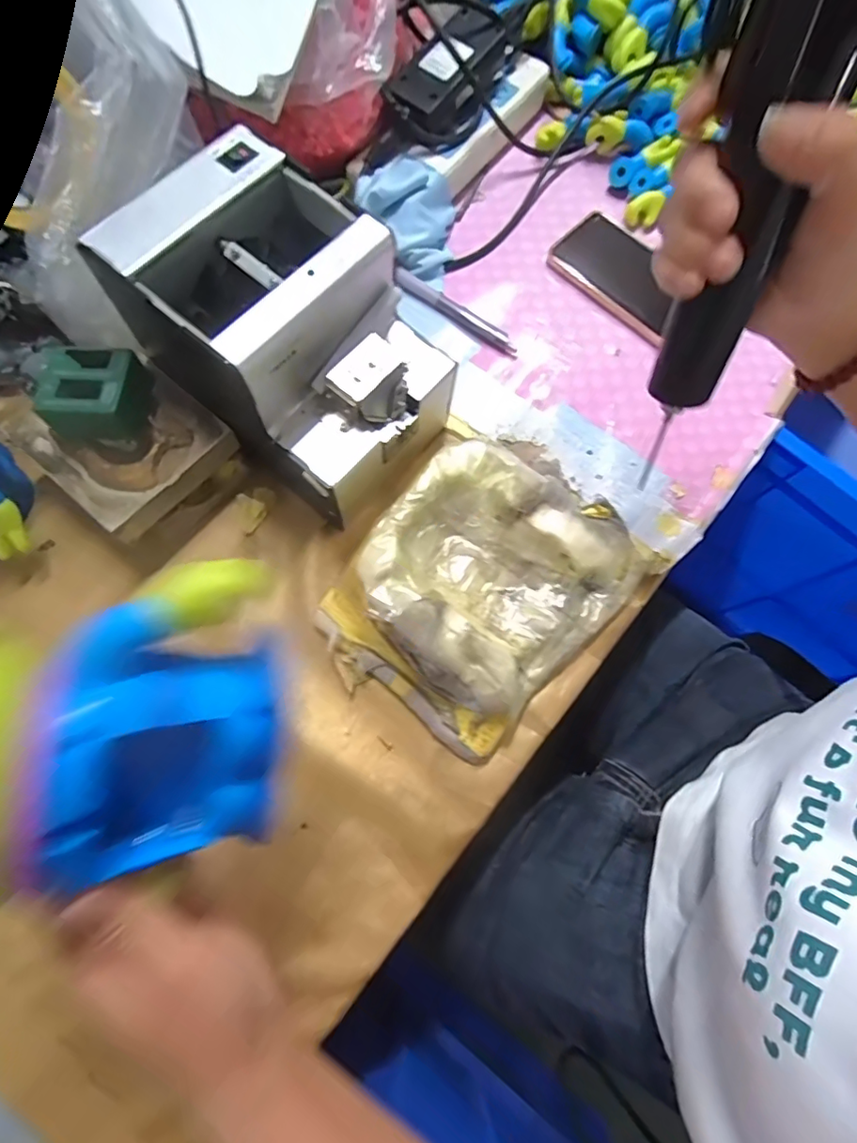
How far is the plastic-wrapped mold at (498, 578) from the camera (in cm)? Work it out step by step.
Edge pixels: (606, 501), (425, 688)
Real span ≈ 18.1 cm
Span in the image = √((606 - 425)² + (688 - 501)²) = 260 px
Focal length ≈ 530 px
Depth = focal length × real span / span in the image = 530 × 18.1 / 260 = 36.9 cm
